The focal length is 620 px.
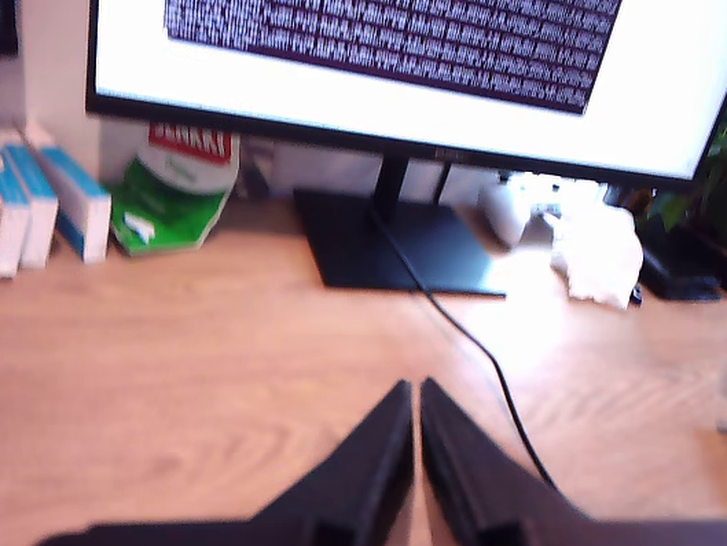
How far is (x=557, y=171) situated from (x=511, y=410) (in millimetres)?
243

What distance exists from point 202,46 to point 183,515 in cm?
30.4

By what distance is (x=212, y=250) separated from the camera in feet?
1.748

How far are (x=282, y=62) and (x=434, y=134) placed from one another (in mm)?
136

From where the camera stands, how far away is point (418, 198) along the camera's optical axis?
728 millimetres

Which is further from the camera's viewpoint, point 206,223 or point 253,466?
point 206,223

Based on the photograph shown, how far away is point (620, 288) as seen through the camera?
0.618 metres

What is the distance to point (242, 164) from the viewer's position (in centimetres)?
61.3

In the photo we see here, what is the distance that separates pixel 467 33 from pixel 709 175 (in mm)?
384

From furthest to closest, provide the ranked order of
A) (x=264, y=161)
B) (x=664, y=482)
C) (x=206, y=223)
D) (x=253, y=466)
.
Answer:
(x=264, y=161) → (x=206, y=223) → (x=664, y=482) → (x=253, y=466)

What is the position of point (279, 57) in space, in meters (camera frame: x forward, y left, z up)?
(0.455, 0.060, 0.157)

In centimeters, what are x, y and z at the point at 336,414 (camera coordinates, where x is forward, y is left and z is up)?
(39.6, 1.7, -9.0)

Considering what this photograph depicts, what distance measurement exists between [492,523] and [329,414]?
32.5 centimetres

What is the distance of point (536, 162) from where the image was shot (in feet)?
1.811

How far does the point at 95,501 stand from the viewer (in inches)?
12.13

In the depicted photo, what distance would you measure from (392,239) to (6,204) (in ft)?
1.036

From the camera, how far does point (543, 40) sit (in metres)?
0.503

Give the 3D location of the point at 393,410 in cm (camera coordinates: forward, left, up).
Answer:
(11.4, -0.6, -2.5)

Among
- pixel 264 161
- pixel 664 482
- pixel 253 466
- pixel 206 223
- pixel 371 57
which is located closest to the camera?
pixel 253 466

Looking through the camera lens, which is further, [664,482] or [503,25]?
[503,25]

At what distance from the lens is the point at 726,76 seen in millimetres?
566

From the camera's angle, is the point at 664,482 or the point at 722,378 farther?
the point at 722,378

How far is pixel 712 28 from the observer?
54.0 centimetres
